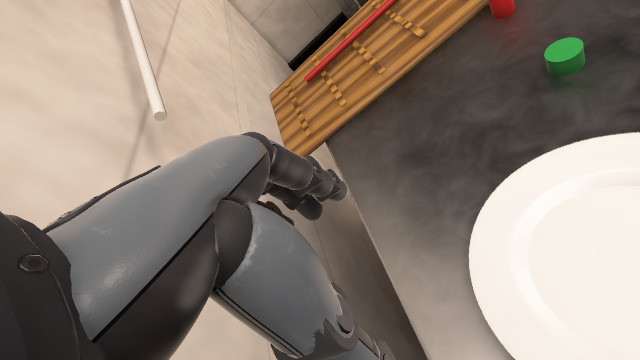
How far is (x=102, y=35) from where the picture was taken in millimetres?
761

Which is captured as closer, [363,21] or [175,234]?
[175,234]

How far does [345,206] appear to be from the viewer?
1.50m

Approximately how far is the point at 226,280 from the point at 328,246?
975 millimetres

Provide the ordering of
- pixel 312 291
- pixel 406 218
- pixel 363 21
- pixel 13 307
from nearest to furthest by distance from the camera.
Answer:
pixel 13 307, pixel 312 291, pixel 406 218, pixel 363 21

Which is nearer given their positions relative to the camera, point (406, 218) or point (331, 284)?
point (331, 284)

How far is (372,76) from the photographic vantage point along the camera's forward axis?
722 mm

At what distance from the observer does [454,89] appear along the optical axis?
57.6 cm

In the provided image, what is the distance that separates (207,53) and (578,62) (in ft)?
4.11

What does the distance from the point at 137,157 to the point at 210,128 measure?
13.00 inches

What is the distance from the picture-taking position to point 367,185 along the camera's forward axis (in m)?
0.59

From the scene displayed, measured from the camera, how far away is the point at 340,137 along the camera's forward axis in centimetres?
71.5

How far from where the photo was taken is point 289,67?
9.895 ft

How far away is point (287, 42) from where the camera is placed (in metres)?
2.94

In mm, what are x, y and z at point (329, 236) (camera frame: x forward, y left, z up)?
(1101, -33, -197)

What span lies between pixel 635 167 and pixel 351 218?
114.5 centimetres

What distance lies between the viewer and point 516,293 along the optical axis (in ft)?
1.16

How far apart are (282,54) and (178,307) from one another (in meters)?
3.19

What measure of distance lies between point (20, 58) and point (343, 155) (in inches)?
23.00

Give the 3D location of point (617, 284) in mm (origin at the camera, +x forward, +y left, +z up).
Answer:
(315, -296, -104)

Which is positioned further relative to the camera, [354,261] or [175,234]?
[354,261]

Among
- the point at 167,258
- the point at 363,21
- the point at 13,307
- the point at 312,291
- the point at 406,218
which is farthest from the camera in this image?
the point at 363,21

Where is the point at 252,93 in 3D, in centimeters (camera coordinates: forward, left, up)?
(146.5, 31.3, 40.1)
